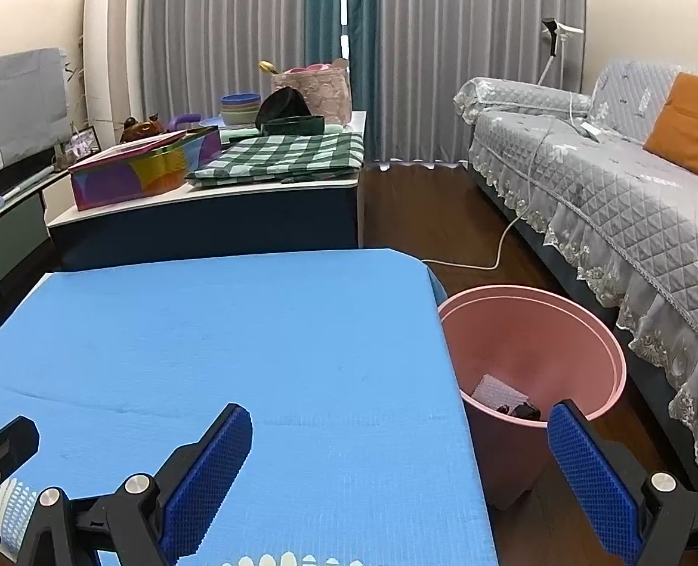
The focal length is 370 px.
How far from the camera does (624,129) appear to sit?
120.1 cm

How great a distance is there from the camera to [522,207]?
3.486ft

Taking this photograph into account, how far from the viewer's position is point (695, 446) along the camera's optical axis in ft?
1.012

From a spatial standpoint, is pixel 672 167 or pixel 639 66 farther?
pixel 639 66

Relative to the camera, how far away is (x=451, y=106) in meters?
2.030

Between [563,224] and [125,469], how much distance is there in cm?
97.3

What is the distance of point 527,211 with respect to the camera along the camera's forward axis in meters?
1.033

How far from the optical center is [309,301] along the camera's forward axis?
0.420m

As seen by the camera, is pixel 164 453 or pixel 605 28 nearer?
pixel 164 453

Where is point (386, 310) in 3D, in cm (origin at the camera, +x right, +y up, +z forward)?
(4.1, -3.0, 39.8)

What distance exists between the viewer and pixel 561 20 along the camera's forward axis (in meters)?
1.600

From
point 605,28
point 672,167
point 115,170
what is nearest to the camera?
point 115,170

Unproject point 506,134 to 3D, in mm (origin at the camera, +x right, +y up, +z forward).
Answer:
(554, 551, 1168)

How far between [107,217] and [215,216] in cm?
20.7

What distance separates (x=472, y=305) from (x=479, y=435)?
19.8 cm

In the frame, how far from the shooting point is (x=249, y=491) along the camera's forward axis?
224 mm

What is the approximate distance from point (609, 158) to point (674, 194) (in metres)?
0.271
